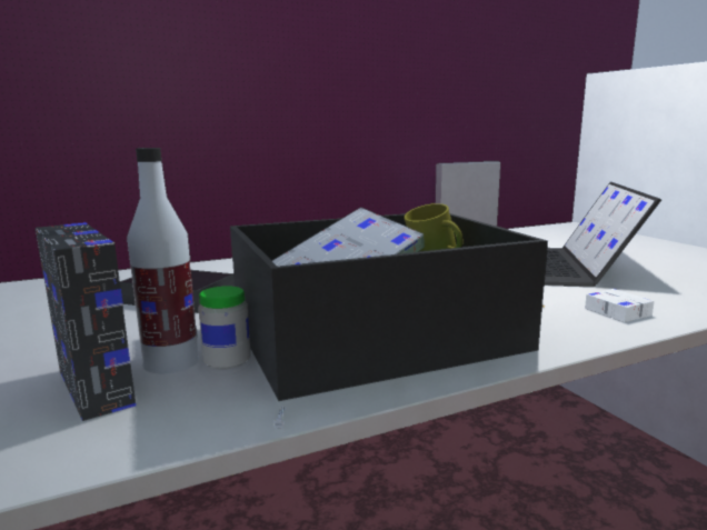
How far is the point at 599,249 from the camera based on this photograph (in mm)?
1190

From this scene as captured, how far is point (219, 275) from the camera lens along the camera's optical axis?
1.08m

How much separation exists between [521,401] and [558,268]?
2.809 feet

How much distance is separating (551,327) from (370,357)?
1.216ft

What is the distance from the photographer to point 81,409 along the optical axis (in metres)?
0.63

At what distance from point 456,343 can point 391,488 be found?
87.8cm

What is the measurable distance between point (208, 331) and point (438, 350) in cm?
31.6

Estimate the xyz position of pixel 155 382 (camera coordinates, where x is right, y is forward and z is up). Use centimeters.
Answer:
(-26.3, 72.8, -15.7)

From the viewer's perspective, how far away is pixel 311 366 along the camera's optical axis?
677 mm

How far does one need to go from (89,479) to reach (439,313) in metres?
0.45

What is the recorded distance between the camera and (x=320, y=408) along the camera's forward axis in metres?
0.65

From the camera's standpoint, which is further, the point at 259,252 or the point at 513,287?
the point at 513,287

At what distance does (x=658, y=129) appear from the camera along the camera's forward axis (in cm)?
156.7

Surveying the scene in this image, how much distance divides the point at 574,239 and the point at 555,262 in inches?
5.99

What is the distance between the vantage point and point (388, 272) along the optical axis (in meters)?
0.69

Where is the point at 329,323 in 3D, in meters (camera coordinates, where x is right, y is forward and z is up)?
(-0.029, 0.673, -0.073)

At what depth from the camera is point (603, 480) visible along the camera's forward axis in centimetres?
148.2

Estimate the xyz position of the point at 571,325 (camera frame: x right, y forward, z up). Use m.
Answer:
(0.373, 0.913, -0.103)

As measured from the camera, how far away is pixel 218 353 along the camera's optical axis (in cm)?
75.2
